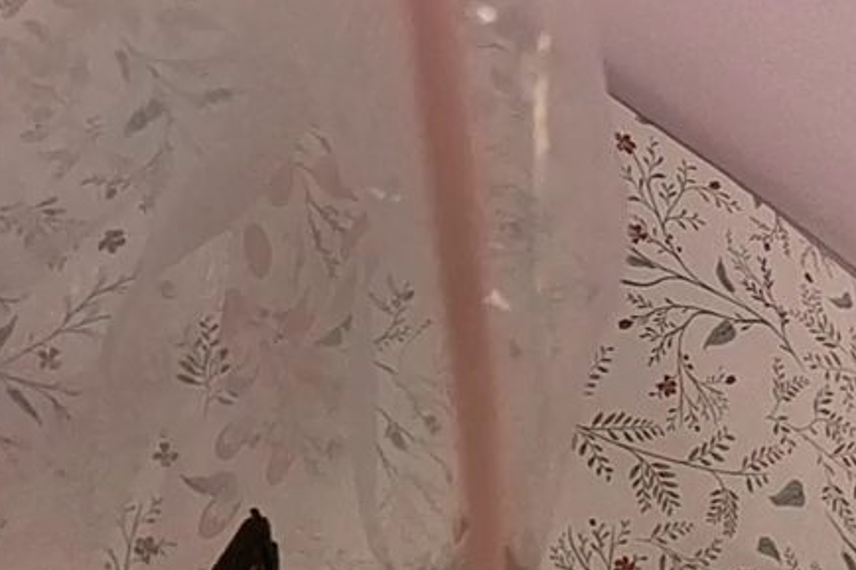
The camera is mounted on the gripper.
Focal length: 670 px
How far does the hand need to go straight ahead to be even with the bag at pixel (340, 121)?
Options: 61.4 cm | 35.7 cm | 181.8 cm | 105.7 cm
35.7 cm
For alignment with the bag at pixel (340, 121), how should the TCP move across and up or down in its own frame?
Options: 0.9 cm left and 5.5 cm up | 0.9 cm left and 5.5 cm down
0.9 cm left and 5.5 cm down
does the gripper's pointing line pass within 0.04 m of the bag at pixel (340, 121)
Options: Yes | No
No
